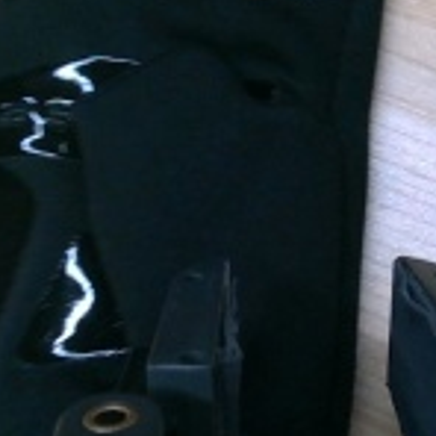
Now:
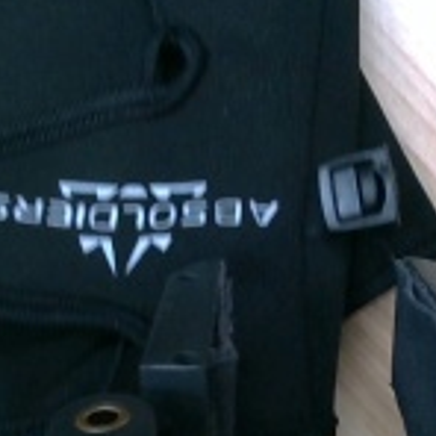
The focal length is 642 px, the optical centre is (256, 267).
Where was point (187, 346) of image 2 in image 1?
on the gripper
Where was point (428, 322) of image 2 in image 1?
on the gripper
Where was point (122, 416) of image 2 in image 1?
on the gripper
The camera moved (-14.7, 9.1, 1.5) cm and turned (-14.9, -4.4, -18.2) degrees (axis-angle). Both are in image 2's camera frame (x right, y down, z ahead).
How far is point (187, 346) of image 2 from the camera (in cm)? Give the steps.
Match in image 1: it moves with the camera, so can't triangulate
Depth by eye: about 7.5 cm
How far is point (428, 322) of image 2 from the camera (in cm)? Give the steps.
Match in image 1: it moves with the camera, so can't triangulate
Depth by eye: about 8.6 cm
